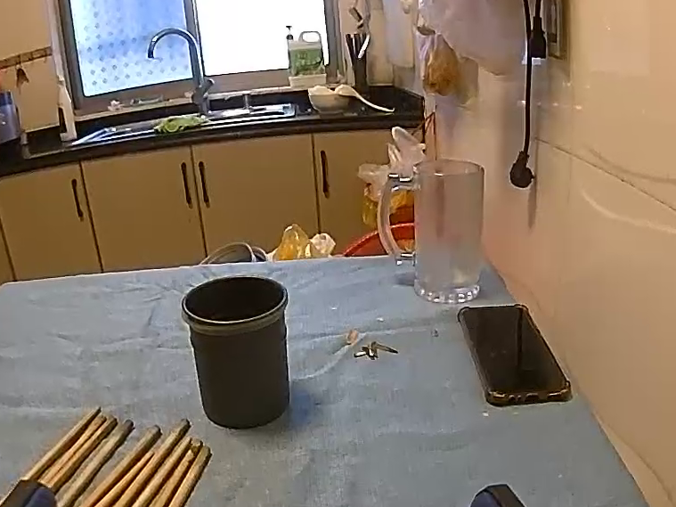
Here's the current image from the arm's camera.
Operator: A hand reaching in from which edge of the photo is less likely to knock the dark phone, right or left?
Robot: Left
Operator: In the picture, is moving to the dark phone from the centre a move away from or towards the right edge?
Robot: Towards
